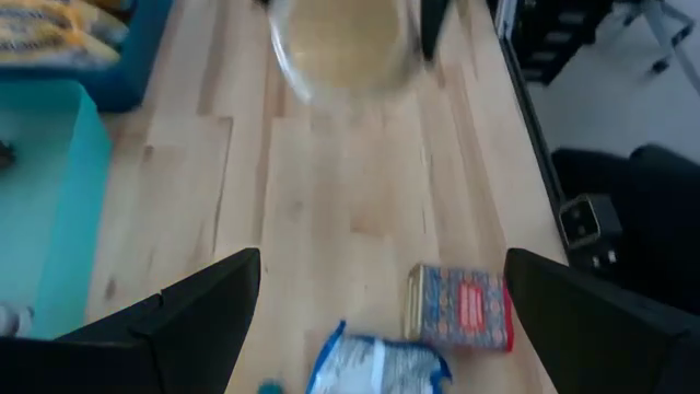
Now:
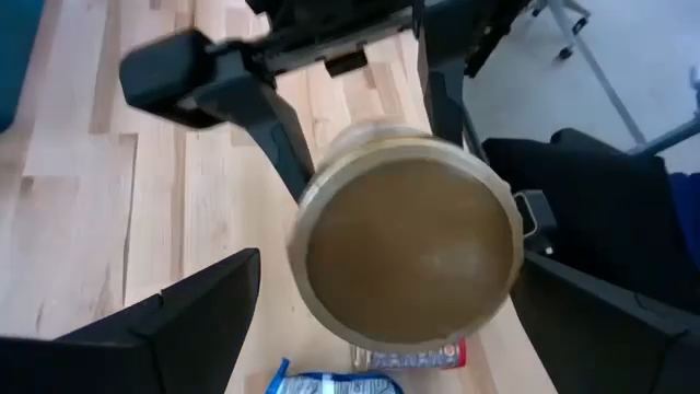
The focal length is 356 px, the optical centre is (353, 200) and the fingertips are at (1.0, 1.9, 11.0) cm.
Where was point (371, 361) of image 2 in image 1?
[421, 333]
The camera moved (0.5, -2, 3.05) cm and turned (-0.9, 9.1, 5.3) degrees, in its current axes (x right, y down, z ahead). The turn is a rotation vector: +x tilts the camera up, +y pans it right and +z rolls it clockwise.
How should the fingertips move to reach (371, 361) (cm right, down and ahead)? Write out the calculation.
Match in image 1: (421, 333)
Lens distortion: small
Corrected for the turn = (421, 333) rotated by (0.9, -9.1, -5.3) degrees = (375, 320)
Shift in y = 320 - 361 = -41 px
Pixels from centre = 320 - 200 = 120 px
Depth = (focal length · move down - pixels from centre · move ahead) / shift = (356 · (-2) - 120 · 3.05) / (-41) = (-712 - 366) / (-41) = -1078 / (-41) = 26.3 cm
Right of the camera = (x - centre x) · depth / focal length = (371 - 353) · 26.3 / 356 = 1.3 cm
Down from the camera = (y - centre y) · depth / focal length = (361 - 200) · 26.3 / 356 = 11.9 cm
From the fingertips = (right, down, depth) - fingertips = (1.3, 11.9, 26.3) - (1.0, 1.9, 11.0) = (0.3, 10.0, 15.3) cm
Between the fingers? no
